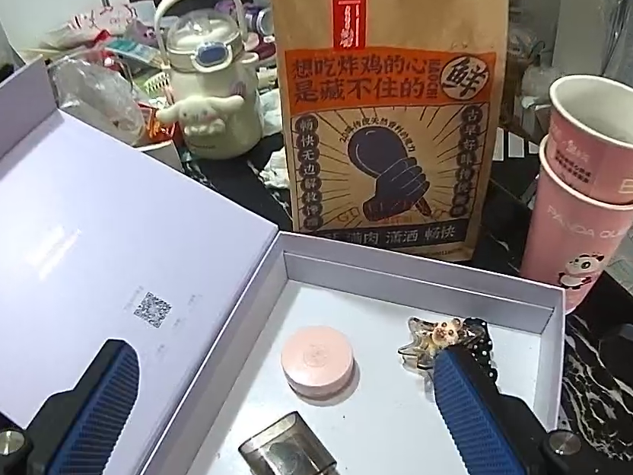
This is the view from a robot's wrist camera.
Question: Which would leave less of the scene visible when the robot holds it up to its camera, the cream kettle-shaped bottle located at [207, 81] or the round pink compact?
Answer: the cream kettle-shaped bottle

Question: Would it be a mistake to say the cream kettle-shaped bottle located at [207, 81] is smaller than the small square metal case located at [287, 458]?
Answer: yes

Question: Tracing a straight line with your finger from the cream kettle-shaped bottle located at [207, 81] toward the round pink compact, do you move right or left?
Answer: right

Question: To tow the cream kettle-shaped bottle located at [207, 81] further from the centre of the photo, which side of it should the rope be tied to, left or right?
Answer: left

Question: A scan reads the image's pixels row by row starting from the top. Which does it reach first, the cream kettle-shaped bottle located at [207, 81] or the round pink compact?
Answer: the cream kettle-shaped bottle

